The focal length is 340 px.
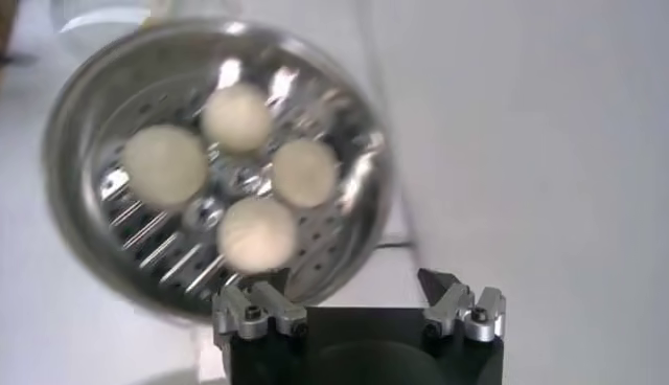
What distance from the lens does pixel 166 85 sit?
0.368 m

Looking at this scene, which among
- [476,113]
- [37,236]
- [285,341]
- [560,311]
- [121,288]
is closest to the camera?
[285,341]

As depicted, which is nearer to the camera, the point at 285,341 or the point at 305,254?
the point at 285,341

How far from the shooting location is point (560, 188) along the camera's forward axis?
0.687 meters

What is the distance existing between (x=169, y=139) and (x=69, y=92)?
0.080 metres

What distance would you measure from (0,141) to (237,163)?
339 mm

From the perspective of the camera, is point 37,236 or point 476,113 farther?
point 476,113

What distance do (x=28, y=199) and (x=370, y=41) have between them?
626mm

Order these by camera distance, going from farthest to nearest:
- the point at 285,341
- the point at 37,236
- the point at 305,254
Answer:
1. the point at 37,236
2. the point at 305,254
3. the point at 285,341

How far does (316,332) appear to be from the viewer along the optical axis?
0.151 metres

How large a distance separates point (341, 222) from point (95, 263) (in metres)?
0.226

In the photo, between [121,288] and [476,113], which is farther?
[476,113]

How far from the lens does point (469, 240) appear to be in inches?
22.58

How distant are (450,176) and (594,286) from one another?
1.077 feet

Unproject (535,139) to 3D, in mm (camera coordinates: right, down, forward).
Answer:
(414, -114, 713)

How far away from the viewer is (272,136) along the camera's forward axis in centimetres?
38.9

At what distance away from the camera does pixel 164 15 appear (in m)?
0.558

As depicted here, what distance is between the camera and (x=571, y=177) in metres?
0.702

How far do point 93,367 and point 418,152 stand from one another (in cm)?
55.3

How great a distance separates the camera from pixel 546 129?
0.729 meters

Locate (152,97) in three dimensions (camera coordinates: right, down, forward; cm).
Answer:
(-19.7, -10.1, 35.9)

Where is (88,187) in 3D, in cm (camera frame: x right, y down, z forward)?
(-21.9, -0.5, 29.8)

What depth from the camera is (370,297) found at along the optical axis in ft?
1.678
